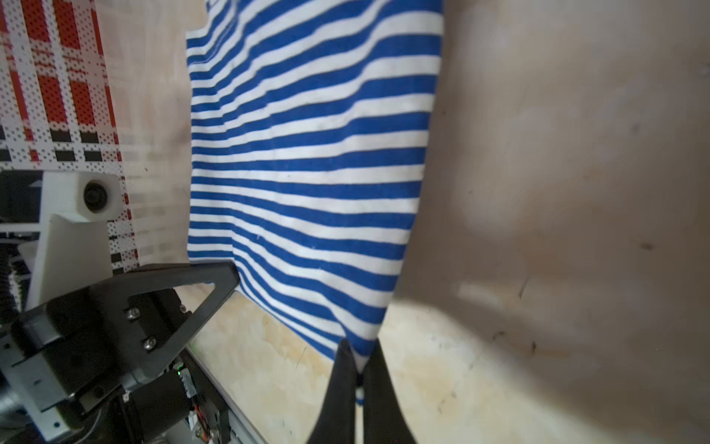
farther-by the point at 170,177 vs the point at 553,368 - 212 mm
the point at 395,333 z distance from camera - 123 mm
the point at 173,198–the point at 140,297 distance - 167 mm
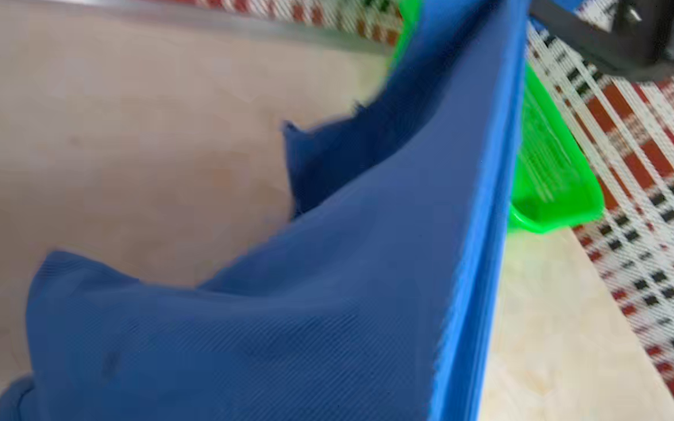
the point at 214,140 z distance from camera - 411 mm
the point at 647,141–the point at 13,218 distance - 774 mm
